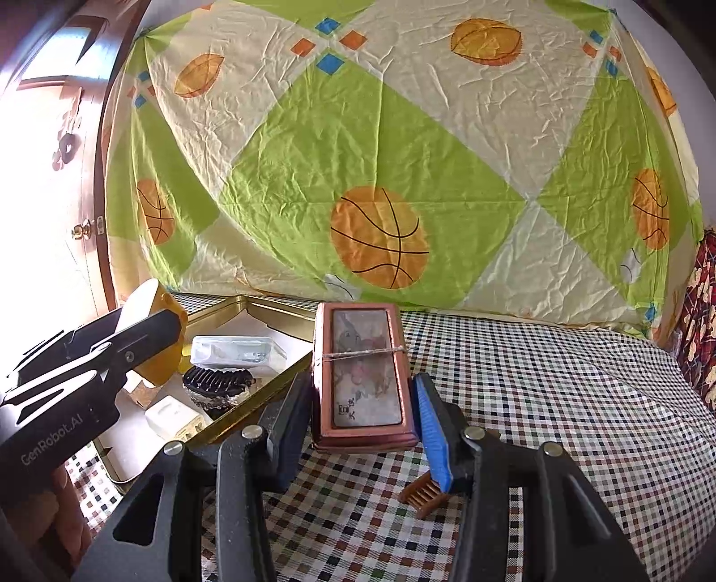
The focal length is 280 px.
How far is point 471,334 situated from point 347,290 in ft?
0.709

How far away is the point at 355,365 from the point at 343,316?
2.7cm

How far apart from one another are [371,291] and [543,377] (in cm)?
29.3

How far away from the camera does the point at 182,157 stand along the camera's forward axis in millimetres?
432

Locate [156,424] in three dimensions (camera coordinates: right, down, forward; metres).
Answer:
(-0.168, 0.095, 0.164)

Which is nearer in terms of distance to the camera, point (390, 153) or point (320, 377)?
point (320, 377)

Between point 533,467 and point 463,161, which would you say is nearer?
point 533,467

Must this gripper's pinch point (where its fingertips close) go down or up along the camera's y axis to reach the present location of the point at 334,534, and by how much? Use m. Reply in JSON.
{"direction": "down", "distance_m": 0.104}

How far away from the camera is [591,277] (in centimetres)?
34.9

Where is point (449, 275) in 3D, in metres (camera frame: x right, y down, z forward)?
(0.136, -0.051, 0.407)

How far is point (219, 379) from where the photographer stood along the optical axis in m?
0.203

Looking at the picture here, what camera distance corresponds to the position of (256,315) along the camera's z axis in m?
0.387

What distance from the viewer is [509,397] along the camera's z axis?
0.819ft

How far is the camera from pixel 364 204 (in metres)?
0.394

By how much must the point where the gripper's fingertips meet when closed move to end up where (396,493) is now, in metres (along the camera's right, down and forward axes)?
(0.024, 0.093, 0.031)

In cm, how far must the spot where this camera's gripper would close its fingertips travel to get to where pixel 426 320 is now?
32.9

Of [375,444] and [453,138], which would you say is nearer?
[375,444]

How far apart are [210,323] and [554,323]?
0.551 m

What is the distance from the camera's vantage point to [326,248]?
431 millimetres

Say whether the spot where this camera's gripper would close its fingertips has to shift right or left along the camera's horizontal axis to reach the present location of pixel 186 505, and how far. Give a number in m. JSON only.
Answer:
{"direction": "left", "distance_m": 0.047}

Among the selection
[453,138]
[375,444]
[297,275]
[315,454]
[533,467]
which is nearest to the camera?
[533,467]

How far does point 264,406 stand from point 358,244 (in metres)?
0.294

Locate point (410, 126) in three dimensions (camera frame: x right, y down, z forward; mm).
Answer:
(72, -269, 339)

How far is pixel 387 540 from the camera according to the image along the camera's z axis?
12.4 cm

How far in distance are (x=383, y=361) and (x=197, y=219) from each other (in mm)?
537

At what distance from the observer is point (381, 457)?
0.192 meters

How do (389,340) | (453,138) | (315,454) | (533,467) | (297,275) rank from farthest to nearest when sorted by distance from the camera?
(297,275) → (453,138) → (315,454) → (389,340) → (533,467)
